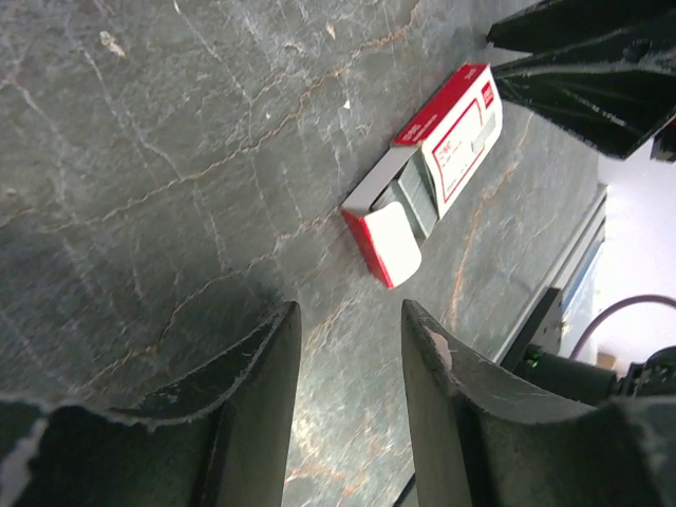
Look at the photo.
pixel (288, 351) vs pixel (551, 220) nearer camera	pixel (288, 351)
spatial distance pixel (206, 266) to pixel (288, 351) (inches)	1.3
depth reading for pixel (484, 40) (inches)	9.2
